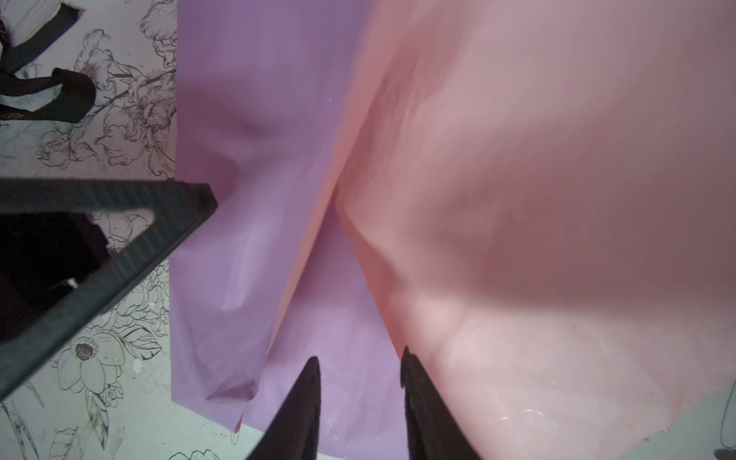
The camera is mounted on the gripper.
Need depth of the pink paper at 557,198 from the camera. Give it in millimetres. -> 154 mm.
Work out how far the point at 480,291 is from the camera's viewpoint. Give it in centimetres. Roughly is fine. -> 16 cm.
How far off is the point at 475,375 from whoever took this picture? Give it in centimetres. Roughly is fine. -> 16 cm.
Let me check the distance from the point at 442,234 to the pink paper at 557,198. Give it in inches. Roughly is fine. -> 3 in.
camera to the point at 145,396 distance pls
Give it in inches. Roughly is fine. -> 9 in.
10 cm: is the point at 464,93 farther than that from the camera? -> Yes.
